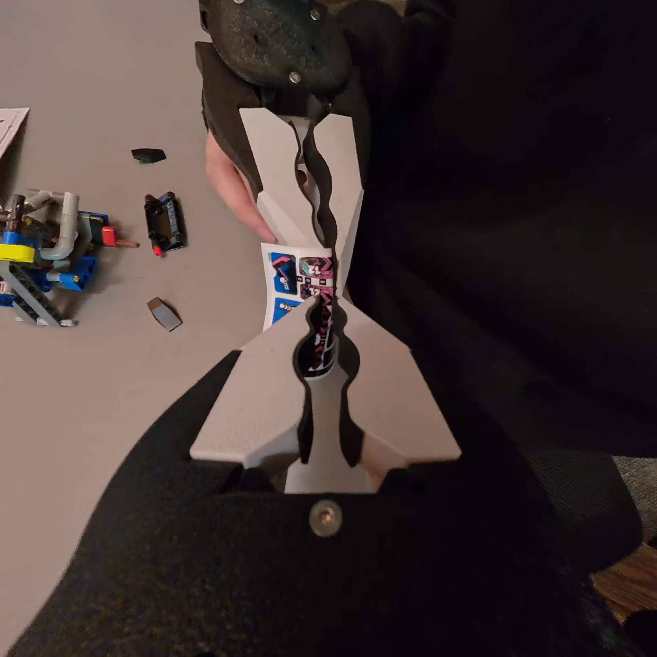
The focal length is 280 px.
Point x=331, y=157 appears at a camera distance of 14.9 centimeters.
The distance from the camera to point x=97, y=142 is 27.3 centimeters.
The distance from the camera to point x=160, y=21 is 34.8 centimeters.
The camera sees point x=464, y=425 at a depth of 7.2 centimeters.
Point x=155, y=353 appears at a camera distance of 20.9 centimeters.
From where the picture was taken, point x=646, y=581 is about 46.8 centimeters away.
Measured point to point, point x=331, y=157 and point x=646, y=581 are 81.5 centimeters apart.
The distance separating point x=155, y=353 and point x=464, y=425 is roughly 21.6 centimeters.
